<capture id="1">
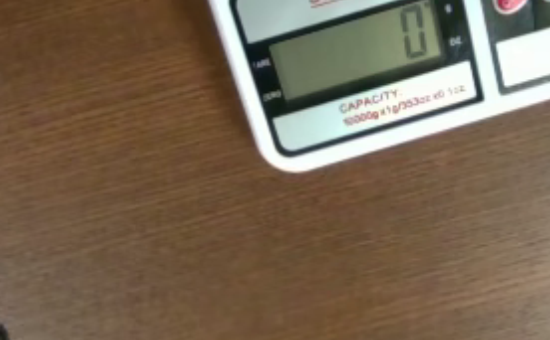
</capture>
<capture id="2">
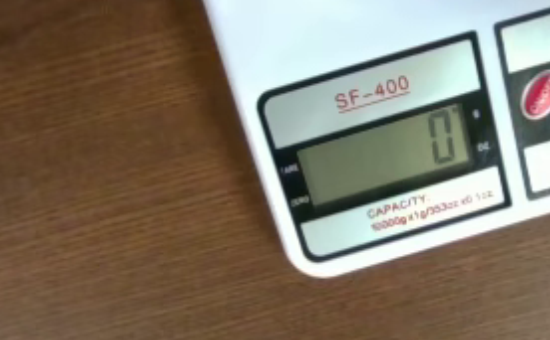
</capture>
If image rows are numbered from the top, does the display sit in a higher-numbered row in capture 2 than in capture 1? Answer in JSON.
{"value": "yes"}
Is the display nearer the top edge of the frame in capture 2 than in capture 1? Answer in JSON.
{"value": "no"}
